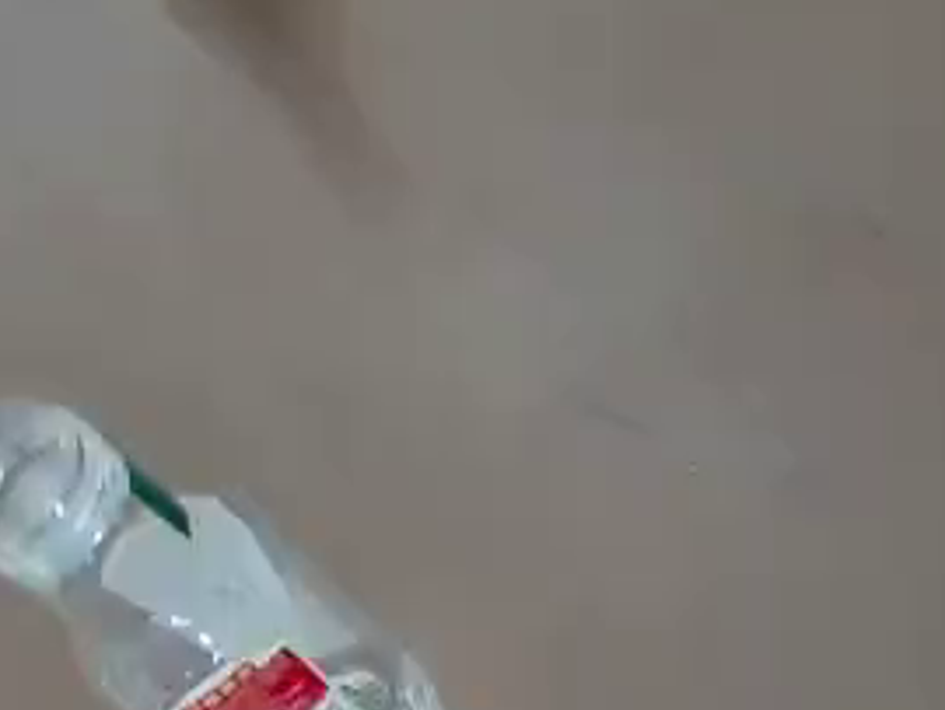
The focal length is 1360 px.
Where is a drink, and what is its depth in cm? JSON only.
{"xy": [211, 634], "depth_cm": 35.1}
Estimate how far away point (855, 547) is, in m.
0.411
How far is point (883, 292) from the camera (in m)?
0.452
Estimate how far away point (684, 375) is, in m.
0.474
